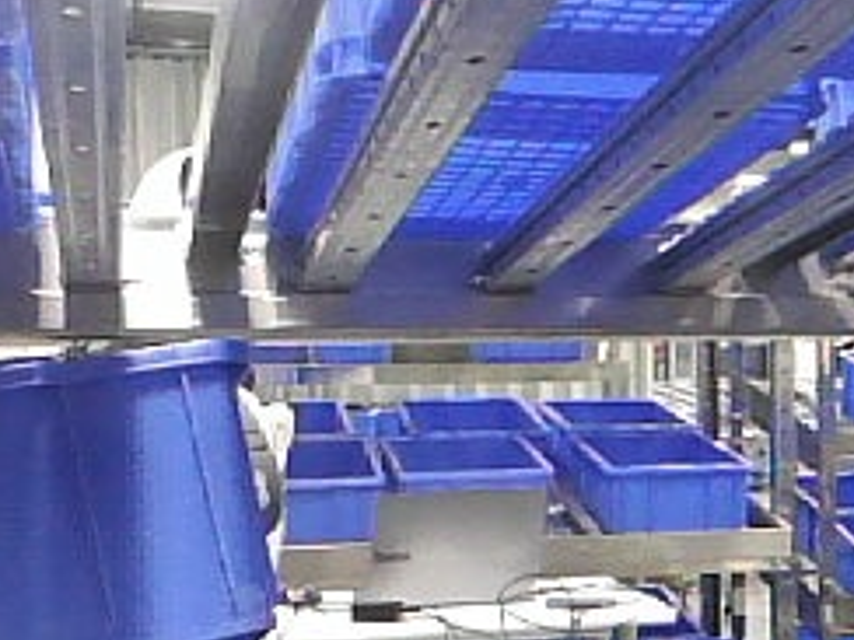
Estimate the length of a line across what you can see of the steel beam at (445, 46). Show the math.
True span ≈ 4.9 cm
Edges: (414, 25), (498, 83)
Span in pixels = √((498 − 414)² + (83 − 25)²) = 102 px
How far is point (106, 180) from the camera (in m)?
0.983
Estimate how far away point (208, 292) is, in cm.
131.0
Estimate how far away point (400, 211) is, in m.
1.084
